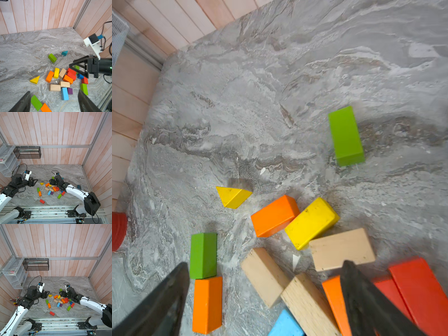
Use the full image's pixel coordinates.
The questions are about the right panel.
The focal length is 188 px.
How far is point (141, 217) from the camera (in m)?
0.455
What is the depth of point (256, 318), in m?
0.249
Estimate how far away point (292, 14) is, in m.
0.381
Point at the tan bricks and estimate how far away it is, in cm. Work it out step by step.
Pixel: (263, 276)
Edges: (253, 285), (277, 265)
Size in the image = √((277 − 253)² + (285 − 265)²) = 31 px
True size ≈ 3.8 cm
Distance from the camera = focal length × true size ÷ size in the image = 188 × 3.8 ÷ 31 = 23.0 cm
